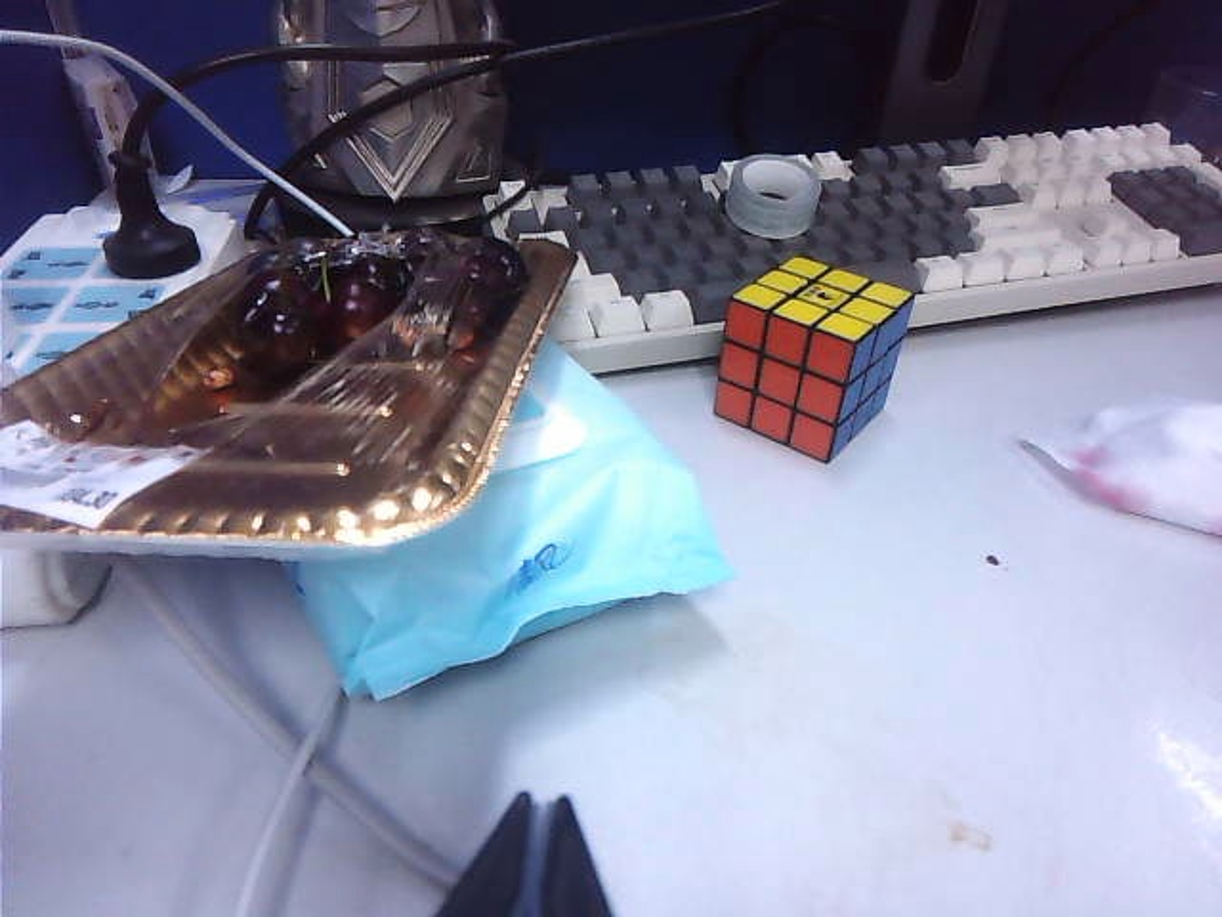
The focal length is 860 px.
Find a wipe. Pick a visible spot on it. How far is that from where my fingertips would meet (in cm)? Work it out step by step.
Where the fingertips would meet: at (542, 808), depth ≈ 9.5 cm
Wipe: at (587, 520), depth ≈ 24.8 cm
Ahead = object depth − fingertip depth = 24.8 − 9.5 = 15.3 cm
Right of the fingertips ≈ -0.2 cm
Down from the fingertips ≈ -2.1 cm
Total distance = √(ahead² + right² + down²) = √(15.3² + (-0.2)² + (-2.1)²) = 15.4 cm
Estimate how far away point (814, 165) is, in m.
0.492
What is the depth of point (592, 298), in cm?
38.8
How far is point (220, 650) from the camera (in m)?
0.270
